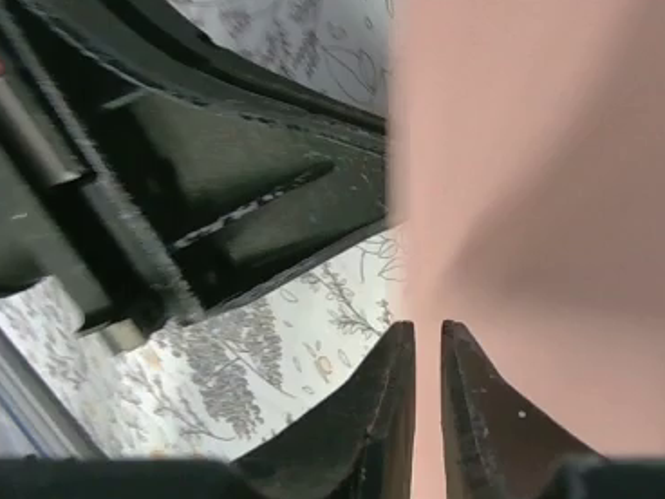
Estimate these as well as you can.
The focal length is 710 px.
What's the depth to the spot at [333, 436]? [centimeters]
8.6 centimeters
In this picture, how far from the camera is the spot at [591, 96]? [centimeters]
13.5 centimeters
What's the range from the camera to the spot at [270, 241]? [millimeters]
203 millimeters
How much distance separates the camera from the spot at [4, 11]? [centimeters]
16.9 centimeters
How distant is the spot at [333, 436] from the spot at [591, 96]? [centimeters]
8.8 centimeters
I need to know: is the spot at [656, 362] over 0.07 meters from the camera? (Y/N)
Y
